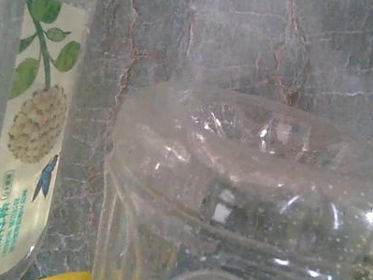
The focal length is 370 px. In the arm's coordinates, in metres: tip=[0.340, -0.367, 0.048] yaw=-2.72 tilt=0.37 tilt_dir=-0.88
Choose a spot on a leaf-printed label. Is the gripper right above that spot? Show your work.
Leaf-printed label: pixel (25, 142)
Spot straight below the gripper: (232, 234)
Gap right in the image ≈ -0.045 m
Gap up in the image ≈ 0.036 m
Image right, in the arm's axes = (cos(yaw), sin(yaw)) = (cos(-2.72), sin(-2.72)) = (-0.912, -0.409)
Image up, in the arm's axes = (-sin(yaw), cos(yaw)) = (0.409, -0.912)
Move = gap right × image right + gap up × image up = -0.045 × (-0.912, -0.409) + 0.036 × (0.409, -0.912) = (0.056, -0.014) m
New position = tip + move = (0.340, -0.367) + (0.056, -0.014) = (0.396, -0.381) m
Length of the move = √(0.056² + (-0.014)²) = 0.058 m
Lined up (within 0.02 m)? 0.058 ≥ 0.02, so no
